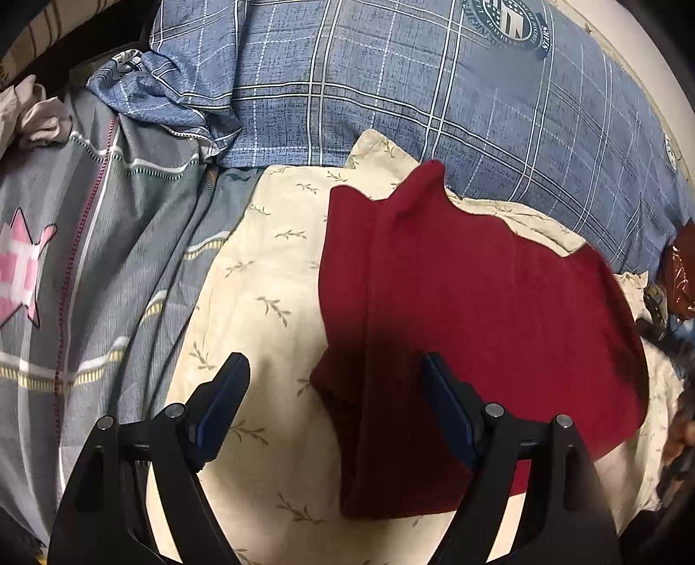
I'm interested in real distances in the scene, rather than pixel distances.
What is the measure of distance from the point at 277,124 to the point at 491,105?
0.278 metres

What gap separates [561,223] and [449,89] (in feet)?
0.905

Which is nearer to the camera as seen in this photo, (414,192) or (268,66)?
(414,192)

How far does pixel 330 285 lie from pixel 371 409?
0.076 meters

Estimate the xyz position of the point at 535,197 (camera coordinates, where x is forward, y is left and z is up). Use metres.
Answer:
(0.297, -0.294, 0.129)

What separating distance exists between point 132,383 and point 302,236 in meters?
0.165

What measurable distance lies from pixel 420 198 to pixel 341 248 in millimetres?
74

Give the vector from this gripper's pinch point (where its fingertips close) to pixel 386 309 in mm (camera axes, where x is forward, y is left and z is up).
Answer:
(14, -28, 21)

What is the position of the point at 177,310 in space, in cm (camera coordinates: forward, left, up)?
(16.5, 11.0, -1.8)

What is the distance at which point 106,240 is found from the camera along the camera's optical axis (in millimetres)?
160

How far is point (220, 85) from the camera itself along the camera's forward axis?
0.231 m

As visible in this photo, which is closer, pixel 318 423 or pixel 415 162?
pixel 318 423

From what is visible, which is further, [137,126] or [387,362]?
[137,126]

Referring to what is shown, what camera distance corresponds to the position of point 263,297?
0.168 m

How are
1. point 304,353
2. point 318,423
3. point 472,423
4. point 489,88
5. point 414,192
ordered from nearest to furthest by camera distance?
point 472,423, point 318,423, point 304,353, point 414,192, point 489,88

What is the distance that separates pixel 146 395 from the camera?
12.3cm

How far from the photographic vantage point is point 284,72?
0.246m

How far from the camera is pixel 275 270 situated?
183 mm

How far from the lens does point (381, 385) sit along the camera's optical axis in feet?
0.403

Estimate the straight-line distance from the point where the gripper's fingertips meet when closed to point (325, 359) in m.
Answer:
0.015

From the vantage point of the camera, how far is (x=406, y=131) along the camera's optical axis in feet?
0.907

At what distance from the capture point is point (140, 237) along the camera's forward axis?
0.194 m

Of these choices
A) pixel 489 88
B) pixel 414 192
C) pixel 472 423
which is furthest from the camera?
pixel 489 88

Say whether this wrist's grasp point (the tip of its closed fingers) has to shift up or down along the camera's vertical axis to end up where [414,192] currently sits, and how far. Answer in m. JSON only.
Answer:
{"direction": "up", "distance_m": 0.103}

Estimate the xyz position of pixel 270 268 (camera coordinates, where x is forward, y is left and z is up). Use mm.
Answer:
(184, 45, 12)

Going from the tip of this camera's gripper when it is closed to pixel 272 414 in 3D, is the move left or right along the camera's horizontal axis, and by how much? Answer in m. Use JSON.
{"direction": "left", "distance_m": 0.033}

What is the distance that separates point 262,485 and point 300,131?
0.346m
